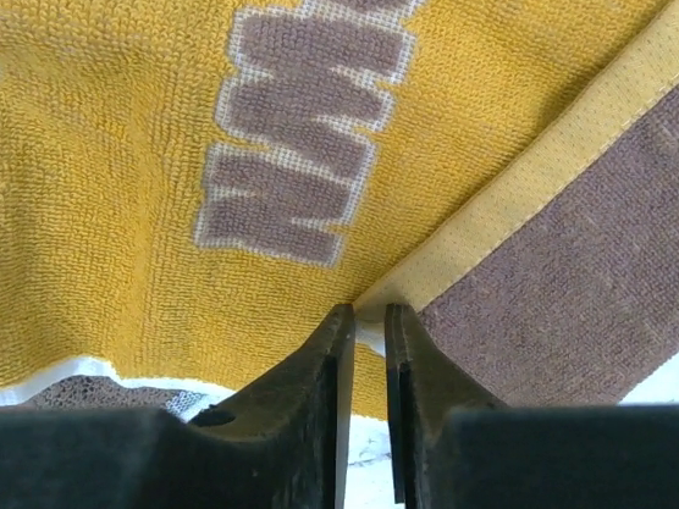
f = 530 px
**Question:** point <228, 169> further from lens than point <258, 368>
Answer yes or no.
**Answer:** No

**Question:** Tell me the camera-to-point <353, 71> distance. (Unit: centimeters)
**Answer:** About 11.6 cm

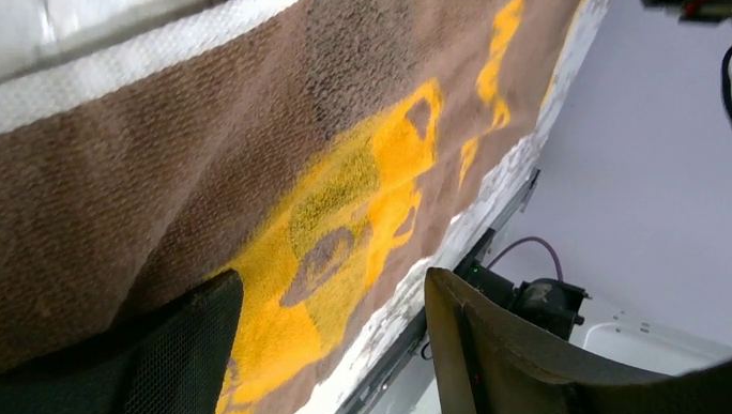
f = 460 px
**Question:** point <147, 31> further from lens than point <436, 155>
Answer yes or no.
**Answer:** No

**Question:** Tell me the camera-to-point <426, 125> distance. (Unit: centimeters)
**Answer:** About 22.8 cm

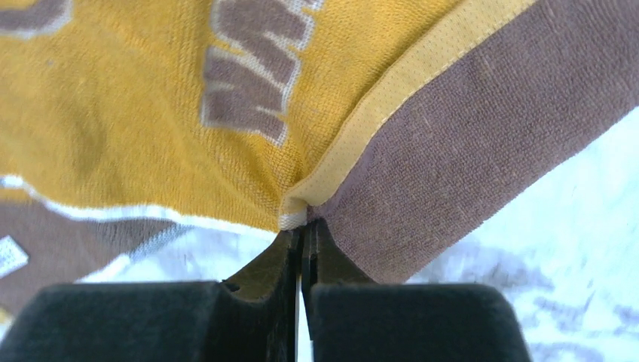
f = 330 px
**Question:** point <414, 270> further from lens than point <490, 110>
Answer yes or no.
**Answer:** Yes

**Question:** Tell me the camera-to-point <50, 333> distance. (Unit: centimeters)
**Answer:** About 3.1 cm

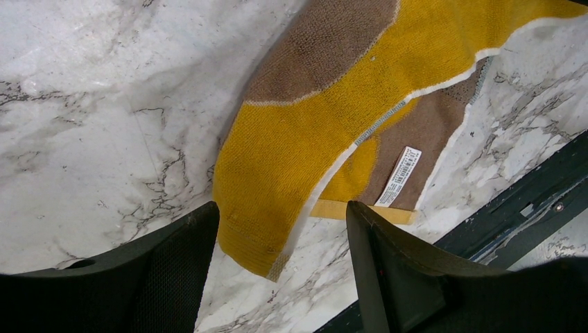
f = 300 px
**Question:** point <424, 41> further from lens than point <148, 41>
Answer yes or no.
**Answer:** Yes

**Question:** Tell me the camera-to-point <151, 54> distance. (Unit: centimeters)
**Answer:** About 15.5 cm

